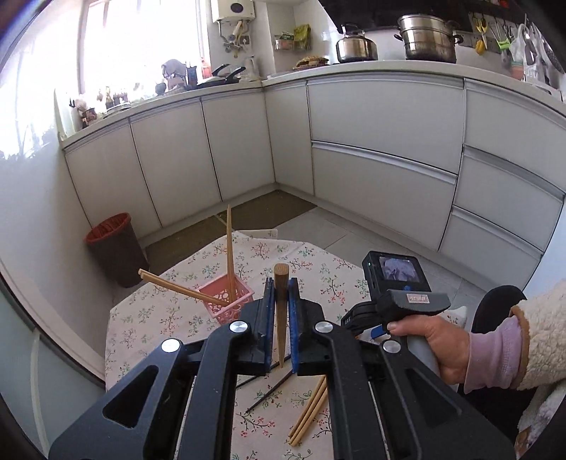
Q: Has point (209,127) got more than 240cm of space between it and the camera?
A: No
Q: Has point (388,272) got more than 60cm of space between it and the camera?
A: No
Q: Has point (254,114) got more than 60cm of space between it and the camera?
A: Yes
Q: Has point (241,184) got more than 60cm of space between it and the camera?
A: Yes
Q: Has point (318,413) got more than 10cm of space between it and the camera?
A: Yes
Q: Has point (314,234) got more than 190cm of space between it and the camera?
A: No
